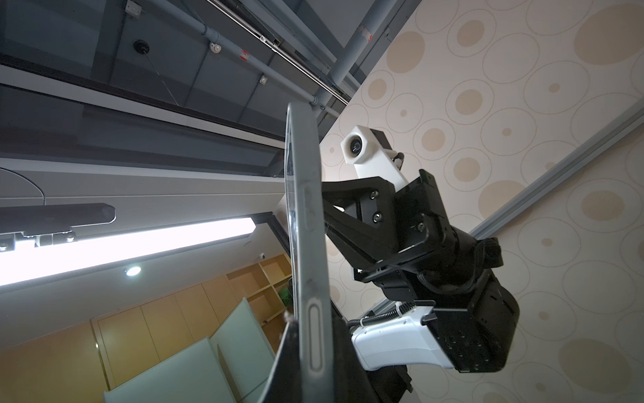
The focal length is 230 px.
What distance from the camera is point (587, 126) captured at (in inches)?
18.64

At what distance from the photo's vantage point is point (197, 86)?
7.523 ft

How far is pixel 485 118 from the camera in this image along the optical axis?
1.842 ft

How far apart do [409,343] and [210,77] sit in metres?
2.73

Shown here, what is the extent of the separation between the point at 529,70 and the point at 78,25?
2.02 m

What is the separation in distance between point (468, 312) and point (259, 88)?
118.44 inches

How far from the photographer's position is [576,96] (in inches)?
18.88

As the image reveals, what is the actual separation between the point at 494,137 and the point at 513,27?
0.23 metres

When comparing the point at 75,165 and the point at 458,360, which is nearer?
the point at 458,360

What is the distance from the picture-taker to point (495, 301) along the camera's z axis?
0.23 metres

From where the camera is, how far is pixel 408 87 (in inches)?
25.52

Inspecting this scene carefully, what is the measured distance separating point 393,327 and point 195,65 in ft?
8.66

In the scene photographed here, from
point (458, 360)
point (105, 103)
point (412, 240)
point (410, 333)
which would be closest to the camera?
point (412, 240)

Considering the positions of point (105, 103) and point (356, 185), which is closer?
point (356, 185)

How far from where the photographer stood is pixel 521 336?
0.54m

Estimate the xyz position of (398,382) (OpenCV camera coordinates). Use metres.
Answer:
(0.129, 0.285, 0.385)

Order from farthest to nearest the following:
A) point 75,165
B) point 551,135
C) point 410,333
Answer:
1. point 75,165
2. point 551,135
3. point 410,333

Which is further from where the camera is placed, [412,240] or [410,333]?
[410,333]

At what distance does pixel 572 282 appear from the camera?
1.626 feet

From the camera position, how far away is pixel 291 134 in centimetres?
9.6

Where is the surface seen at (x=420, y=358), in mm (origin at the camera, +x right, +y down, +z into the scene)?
(117, 174, 271)

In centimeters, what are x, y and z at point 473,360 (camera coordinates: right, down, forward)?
(14.4, 14.1, 21.8)

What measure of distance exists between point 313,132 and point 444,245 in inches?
5.14
